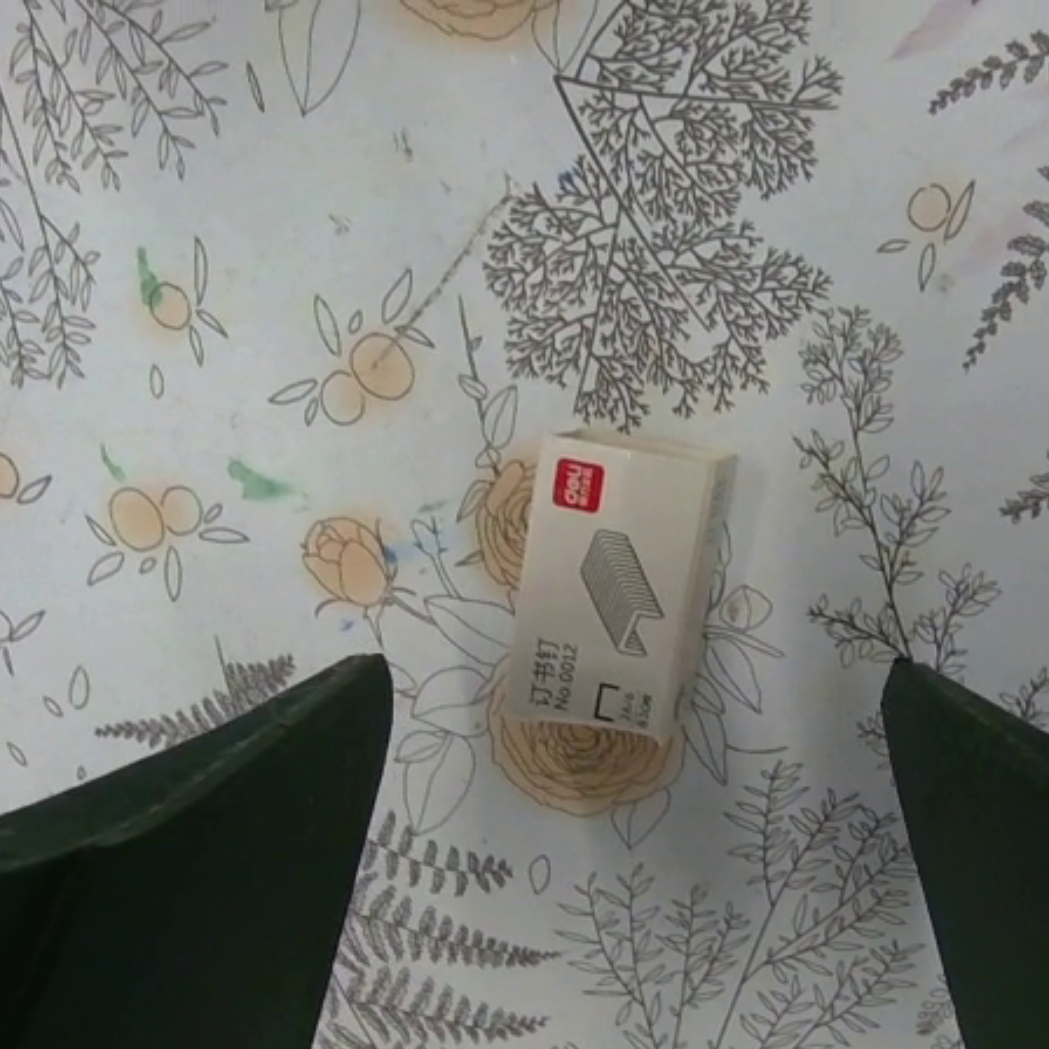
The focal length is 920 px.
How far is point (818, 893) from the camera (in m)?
0.193
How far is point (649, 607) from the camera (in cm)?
16.3
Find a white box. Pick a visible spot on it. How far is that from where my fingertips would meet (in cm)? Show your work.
Where the fingertips would meet: pixel (638, 681), depth ≈ 14.9 cm
White box: pixel (626, 509), depth ≈ 15.8 cm
Ahead = object depth − fingertip depth = 15.8 − 14.9 = 0.9 cm
Right of the fingertips ≈ -0.2 cm
Down from the fingertips ≈ -2.8 cm
Total distance = √(ahead² + right² + down²) = √(0.9² + (-0.2)² + (-2.8)²) = 2.9 cm
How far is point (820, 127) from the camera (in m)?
0.155
